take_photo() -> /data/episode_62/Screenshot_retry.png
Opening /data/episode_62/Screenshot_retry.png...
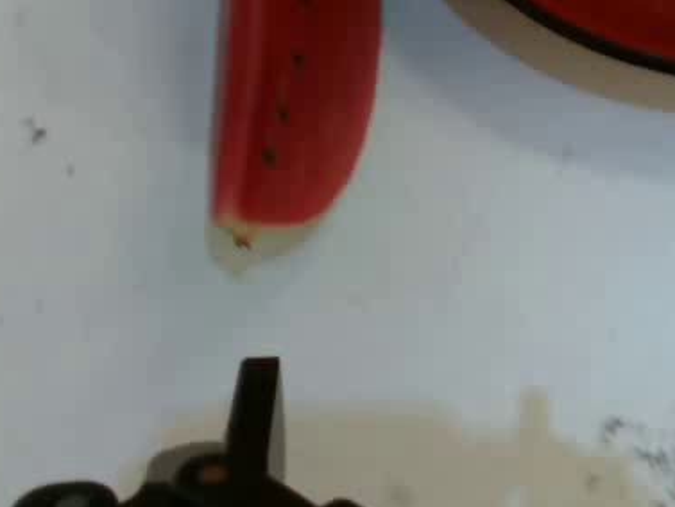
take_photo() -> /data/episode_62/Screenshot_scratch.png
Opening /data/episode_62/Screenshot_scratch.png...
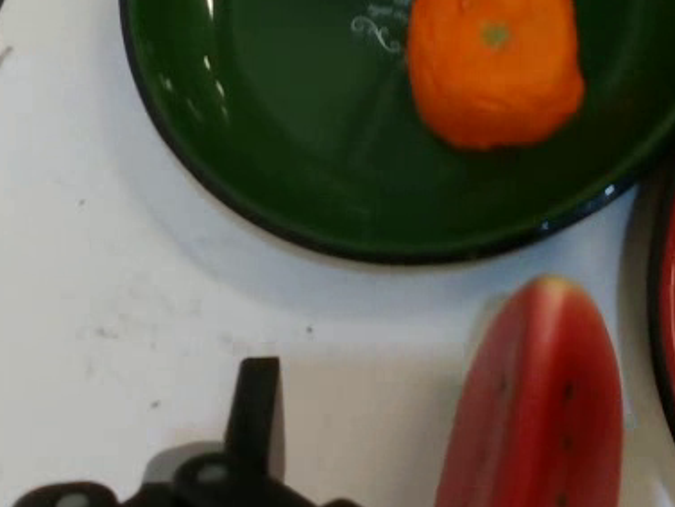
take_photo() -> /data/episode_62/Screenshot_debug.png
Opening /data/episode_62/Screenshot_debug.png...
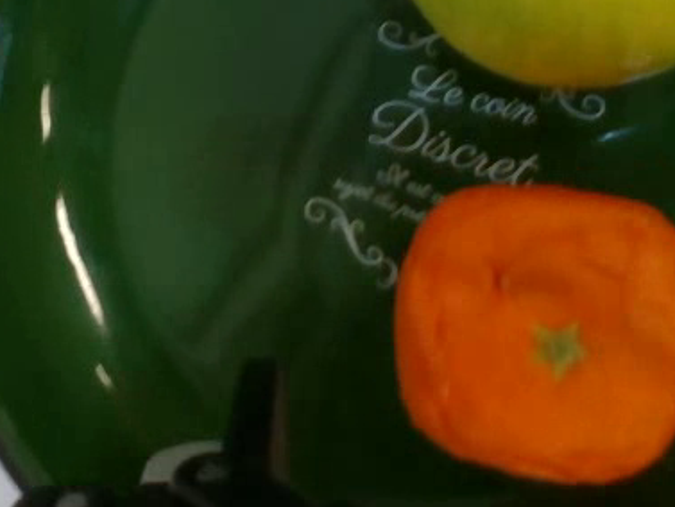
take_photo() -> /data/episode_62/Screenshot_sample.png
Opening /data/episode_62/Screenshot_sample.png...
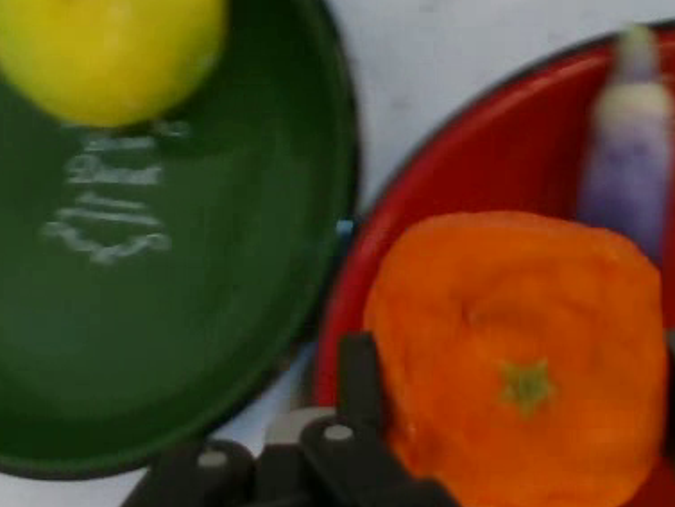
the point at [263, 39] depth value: 395 millimetres
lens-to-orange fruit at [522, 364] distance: 166 millimetres
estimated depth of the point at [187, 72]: 369 millimetres
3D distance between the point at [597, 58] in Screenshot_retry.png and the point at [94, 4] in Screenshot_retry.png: 179 millimetres
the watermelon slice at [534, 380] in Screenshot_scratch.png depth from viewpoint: 292 millimetres
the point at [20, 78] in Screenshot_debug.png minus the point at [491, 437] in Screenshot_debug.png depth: 54 millimetres
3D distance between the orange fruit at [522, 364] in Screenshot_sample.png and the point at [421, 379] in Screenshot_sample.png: 15 millimetres
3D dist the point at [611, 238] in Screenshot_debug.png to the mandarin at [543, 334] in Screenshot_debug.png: 21 millimetres
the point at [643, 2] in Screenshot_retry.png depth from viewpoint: 361 millimetres
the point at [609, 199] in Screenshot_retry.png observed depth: 356 millimetres
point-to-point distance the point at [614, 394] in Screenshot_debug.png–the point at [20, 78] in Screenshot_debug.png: 150 millimetres
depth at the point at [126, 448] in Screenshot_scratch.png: 404 millimetres
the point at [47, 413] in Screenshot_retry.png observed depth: 375 millimetres
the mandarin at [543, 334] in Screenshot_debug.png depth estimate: 194 millimetres
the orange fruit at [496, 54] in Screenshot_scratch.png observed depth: 347 millimetres
